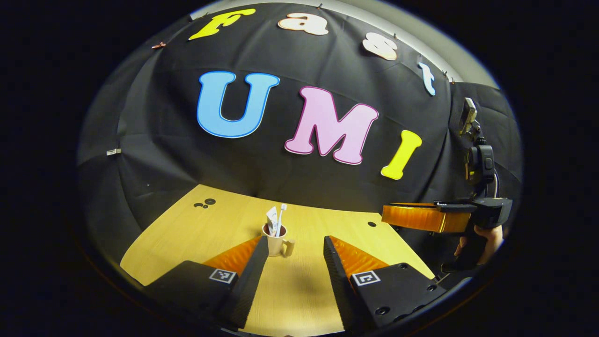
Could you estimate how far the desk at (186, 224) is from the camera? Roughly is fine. 40 centimetres.
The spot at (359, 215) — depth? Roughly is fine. That's 82 centimetres.
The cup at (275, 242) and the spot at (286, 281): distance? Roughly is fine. About 15 centimetres apart.
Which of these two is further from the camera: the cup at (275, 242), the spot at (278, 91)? Probably the spot at (278, 91).
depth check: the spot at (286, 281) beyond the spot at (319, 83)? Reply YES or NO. NO
